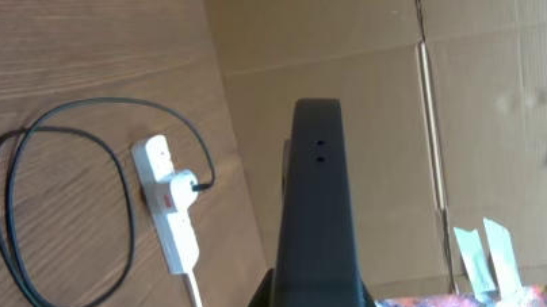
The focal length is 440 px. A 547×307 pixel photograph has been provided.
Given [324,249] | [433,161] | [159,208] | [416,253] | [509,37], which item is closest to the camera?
[324,249]

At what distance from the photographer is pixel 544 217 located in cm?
91.6

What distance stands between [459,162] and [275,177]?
41.3 centimetres

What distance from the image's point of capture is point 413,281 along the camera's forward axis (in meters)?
1.034

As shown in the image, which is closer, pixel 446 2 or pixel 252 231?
pixel 446 2

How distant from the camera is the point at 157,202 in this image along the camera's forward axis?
2.077 ft

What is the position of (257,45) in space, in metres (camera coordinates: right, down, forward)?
(-0.032, -0.232, 0.943)

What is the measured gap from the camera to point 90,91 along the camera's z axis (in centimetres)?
55.8

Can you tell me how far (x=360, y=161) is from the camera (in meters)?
0.971

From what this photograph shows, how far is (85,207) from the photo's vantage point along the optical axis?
52.3 centimetres

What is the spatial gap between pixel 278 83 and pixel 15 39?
0.568 meters

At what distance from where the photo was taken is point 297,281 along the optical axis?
7.4 centimetres

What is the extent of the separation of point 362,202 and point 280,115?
10.67 inches

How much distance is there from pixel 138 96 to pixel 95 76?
0.304ft

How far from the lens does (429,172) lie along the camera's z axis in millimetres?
944

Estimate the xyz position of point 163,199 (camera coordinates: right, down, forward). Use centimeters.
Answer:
(-14.7, 6.2, 61.8)

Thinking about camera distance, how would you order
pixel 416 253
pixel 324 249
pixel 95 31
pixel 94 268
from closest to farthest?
pixel 324 249 < pixel 94 268 < pixel 95 31 < pixel 416 253

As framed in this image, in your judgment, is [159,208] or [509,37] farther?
[509,37]

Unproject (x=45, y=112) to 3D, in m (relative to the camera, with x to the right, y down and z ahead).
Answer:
(-0.230, -0.042, 0.470)

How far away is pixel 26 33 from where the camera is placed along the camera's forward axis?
0.473 meters

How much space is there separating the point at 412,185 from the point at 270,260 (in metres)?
0.394

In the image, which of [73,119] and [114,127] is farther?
[114,127]

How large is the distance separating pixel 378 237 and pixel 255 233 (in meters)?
0.289
